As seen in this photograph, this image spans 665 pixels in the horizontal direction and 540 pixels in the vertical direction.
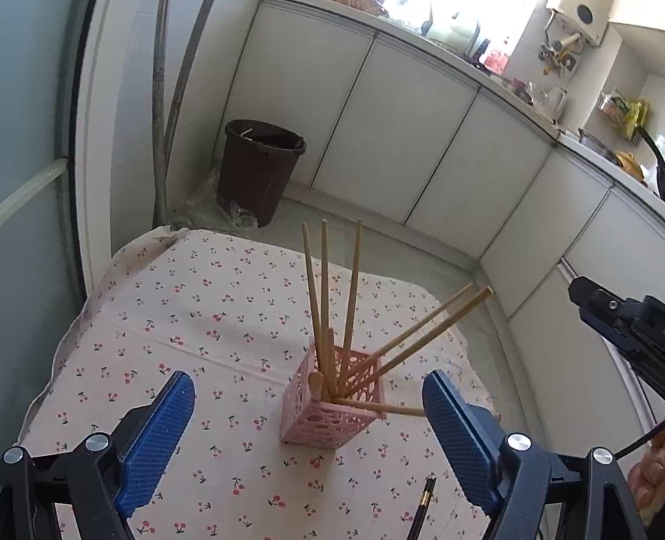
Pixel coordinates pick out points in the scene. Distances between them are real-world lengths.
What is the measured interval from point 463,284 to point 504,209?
377 mm

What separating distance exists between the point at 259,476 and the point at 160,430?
0.254 metres

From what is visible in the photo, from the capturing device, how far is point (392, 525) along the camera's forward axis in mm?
276

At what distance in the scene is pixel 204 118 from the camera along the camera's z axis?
907 mm

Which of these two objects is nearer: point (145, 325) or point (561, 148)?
point (145, 325)

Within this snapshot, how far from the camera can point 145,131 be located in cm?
57.0

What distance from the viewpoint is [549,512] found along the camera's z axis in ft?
1.913

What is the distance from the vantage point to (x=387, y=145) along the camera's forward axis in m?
1.129

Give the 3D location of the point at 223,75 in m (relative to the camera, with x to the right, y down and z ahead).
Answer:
(-0.339, -0.633, 0.886)

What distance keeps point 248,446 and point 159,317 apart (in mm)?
196

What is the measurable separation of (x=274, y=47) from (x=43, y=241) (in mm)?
998

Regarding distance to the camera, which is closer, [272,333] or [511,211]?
[272,333]

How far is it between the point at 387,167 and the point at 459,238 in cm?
45.5

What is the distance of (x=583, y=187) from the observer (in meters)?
0.869

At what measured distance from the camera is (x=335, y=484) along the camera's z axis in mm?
298

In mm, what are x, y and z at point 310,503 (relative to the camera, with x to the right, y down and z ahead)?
(-19, 235, 271)

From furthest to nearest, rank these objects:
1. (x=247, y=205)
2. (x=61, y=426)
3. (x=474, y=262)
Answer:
(x=474, y=262) > (x=247, y=205) > (x=61, y=426)

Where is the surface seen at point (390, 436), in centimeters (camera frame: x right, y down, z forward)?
(7.6, 20.8, 37.1)

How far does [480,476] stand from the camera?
0.222ft

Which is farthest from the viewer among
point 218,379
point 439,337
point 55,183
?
point 439,337

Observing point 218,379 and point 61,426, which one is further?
point 218,379

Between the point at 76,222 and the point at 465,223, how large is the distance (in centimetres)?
133.3

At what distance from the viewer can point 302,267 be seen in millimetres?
548
